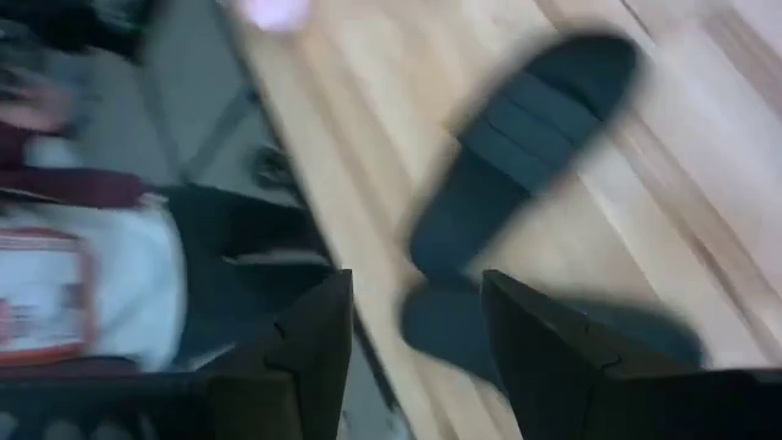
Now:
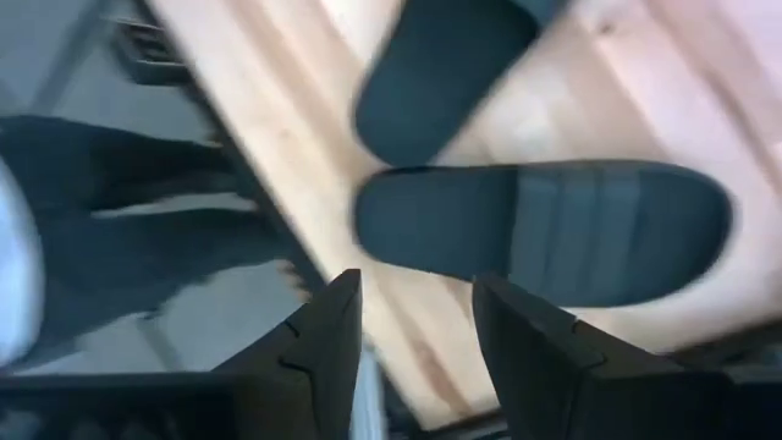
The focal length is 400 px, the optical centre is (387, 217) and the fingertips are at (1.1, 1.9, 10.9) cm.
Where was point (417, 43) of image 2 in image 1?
[458, 195]
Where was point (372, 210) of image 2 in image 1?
[415, 311]
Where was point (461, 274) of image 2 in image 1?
[485, 375]
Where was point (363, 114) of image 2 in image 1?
[416, 239]
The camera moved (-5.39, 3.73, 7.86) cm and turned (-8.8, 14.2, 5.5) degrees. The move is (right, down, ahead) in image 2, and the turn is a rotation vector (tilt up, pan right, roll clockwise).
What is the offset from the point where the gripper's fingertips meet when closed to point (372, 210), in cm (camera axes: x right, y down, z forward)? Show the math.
Same point in image 1: (415, 311)
Lens distortion: small
Corrected for the turn = (415, 311) rotated by (8.8, -14.2, -5.5) degrees = (321, 250)
Parallax in x = 321 − 372 = -51 px
Pixels from centre = 321 − 387 = -66 px
Depth = (focal length × move right − pixels from centre × move ahead) / parallax = (400 × (-5.39) − (-66) × 7.86) / (-51) = (-2156 − (-518.76)) / (-51) = -1637.24 / (-51) = 32.1 cm
Right of the camera = (x − centre x) × depth / focal length = (372 − 387) × 32.1 / 400 = -1.2 cm
Down from the camera = (y − centre y) × depth / focal length = (210 − 217) × 32.1 / 400 = -0.6 cm
Offset = (right, down, depth) − fingertips = (-1.2, -0.6, 32.1) − (1.1, 1.9, 10.9) = (-2.3, -2.5, 21.2) cm
Would the fingertips close on that exact spot? no
